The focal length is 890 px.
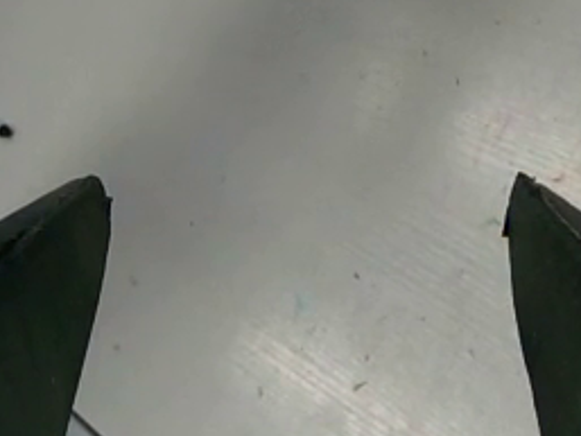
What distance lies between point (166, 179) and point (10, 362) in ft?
1.476

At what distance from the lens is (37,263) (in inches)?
4.75

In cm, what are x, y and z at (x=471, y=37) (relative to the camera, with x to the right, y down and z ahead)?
(9.9, -9.8, 47.2)

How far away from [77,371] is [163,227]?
0.413 meters

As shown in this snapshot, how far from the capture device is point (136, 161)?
57.4 centimetres

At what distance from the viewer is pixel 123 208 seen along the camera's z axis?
57.2cm

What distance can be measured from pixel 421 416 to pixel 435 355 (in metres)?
0.030

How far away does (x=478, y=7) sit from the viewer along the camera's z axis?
47.3 centimetres

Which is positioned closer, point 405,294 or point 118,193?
point 405,294

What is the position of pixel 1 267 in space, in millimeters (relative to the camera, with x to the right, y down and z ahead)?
(-35, 6, 110)

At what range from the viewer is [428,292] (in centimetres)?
45.8

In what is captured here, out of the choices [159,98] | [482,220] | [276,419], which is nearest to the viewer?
[482,220]

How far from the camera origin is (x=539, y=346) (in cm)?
13.1

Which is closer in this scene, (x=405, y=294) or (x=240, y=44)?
(x=405, y=294)

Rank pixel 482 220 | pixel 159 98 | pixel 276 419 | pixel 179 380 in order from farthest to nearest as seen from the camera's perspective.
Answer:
pixel 159 98
pixel 179 380
pixel 276 419
pixel 482 220

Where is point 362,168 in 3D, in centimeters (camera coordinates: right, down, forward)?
(4.0, -2.8, 49.1)

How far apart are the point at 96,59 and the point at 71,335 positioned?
0.501m

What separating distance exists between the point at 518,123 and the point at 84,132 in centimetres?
29.8

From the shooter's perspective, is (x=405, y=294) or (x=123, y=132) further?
(x=123, y=132)

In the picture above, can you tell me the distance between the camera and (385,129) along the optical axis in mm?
488

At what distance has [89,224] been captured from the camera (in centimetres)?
14.5

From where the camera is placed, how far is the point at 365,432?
46.2cm

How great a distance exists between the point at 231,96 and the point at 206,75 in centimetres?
2.6
